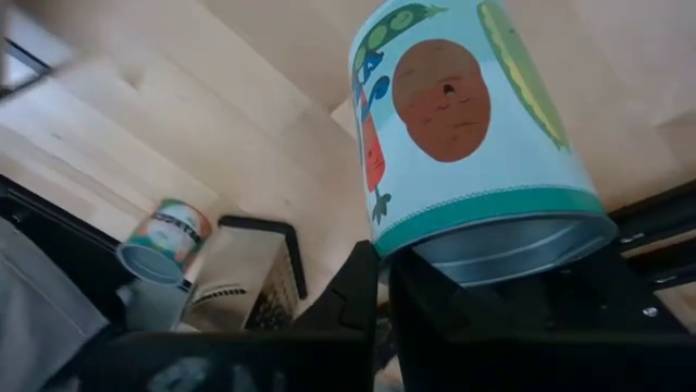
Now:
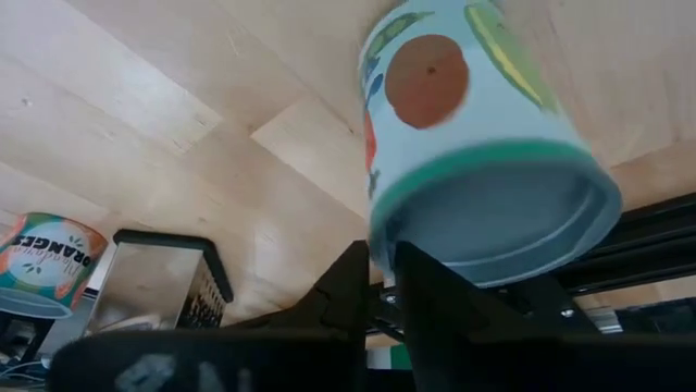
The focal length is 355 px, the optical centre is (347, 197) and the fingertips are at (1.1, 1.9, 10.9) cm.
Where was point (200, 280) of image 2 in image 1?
[280, 262]
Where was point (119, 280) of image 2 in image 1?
[218, 258]
